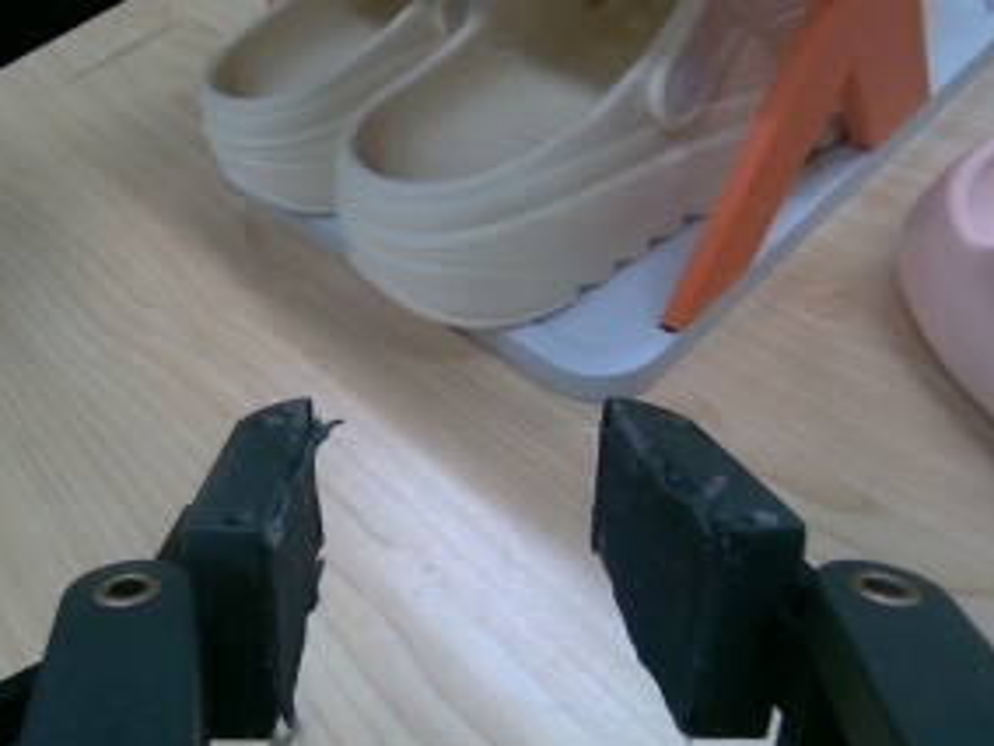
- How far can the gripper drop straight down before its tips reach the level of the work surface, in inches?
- The drop is 4 inches.
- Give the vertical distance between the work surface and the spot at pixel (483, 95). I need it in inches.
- It's 2 inches up.
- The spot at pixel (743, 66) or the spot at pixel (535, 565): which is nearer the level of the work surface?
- The spot at pixel (535, 565) is lower.
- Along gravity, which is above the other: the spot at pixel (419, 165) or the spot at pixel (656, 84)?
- The spot at pixel (656, 84) is higher.
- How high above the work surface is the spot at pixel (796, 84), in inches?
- Its height is 3 inches.
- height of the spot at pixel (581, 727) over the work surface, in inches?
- Its height is 0 inches.
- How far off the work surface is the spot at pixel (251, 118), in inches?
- It's 2 inches up.
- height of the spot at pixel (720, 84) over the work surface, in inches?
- It's 2 inches up.
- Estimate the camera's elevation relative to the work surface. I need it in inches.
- It's 8 inches up.
